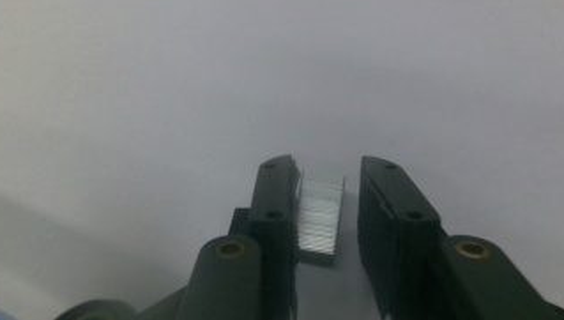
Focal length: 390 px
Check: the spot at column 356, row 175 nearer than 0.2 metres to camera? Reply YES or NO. YES
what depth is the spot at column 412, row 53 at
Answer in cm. 14.6 centimetres
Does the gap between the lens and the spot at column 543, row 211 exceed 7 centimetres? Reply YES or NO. YES
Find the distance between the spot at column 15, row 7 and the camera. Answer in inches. 6.7 inches
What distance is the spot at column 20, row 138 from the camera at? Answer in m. 0.132 metres
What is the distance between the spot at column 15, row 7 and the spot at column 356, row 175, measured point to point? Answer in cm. 16.4 centimetres
